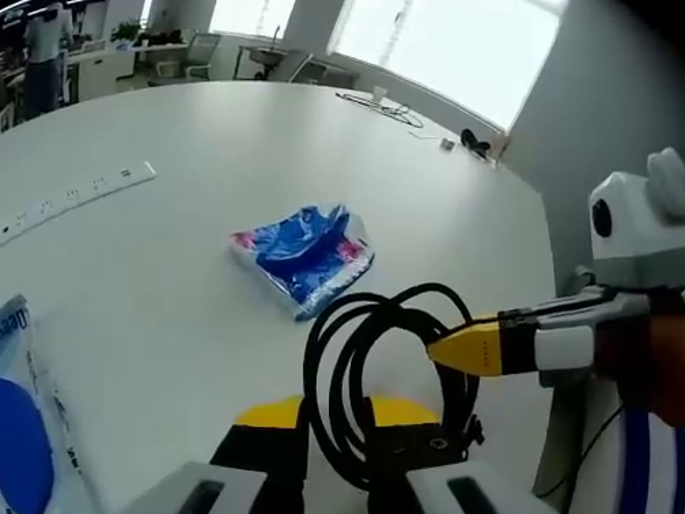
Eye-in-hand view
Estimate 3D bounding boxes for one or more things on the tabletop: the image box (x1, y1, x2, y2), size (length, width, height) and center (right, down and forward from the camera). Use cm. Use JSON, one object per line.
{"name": "blue and white package", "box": [231, 205, 374, 321], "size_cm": [14.2, 10.8, 3.6], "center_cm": [-3.2, -1.3, 28.3]}

